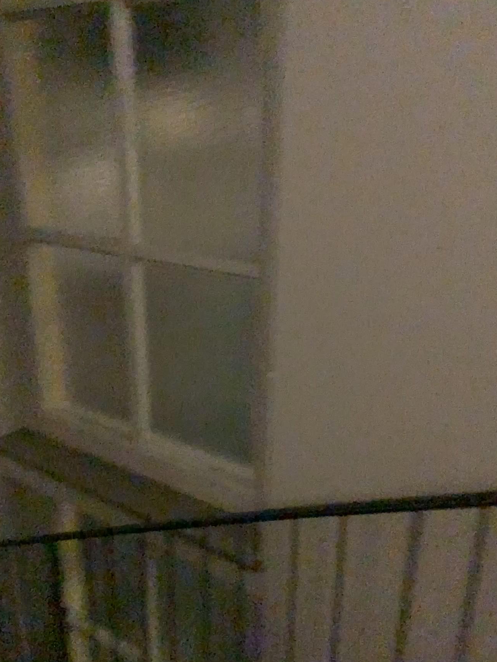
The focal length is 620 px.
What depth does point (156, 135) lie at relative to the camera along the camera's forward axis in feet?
7.34

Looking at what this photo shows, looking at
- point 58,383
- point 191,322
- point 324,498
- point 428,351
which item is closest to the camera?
point 428,351

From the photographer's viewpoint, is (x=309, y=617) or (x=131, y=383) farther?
(x=131, y=383)

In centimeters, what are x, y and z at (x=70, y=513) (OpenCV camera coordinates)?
(-83, 85, 286)

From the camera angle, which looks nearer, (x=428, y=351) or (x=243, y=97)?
(x=428, y=351)

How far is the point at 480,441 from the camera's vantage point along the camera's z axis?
1.54 meters

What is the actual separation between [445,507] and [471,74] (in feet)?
3.40

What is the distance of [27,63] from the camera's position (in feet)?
8.52

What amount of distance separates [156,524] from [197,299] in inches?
34.8

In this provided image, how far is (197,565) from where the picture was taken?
8.12 feet

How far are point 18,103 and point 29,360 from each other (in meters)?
1.15

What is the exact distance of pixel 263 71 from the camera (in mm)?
1865

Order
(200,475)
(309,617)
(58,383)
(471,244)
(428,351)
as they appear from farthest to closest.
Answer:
1. (58,383)
2. (200,475)
3. (309,617)
4. (428,351)
5. (471,244)

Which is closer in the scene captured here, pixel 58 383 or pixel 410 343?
pixel 410 343

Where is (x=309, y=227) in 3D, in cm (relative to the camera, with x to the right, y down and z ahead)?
(17, -28, 166)

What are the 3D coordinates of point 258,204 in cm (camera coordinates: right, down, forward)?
(3, -41, 200)

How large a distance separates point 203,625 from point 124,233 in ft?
5.55

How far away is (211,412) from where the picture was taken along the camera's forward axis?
2397 millimetres

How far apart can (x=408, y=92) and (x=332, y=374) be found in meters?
0.76

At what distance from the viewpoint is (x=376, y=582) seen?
1.83m

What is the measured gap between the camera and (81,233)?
256cm

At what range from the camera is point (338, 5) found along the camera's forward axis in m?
1.47

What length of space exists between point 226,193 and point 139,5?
2.37 ft
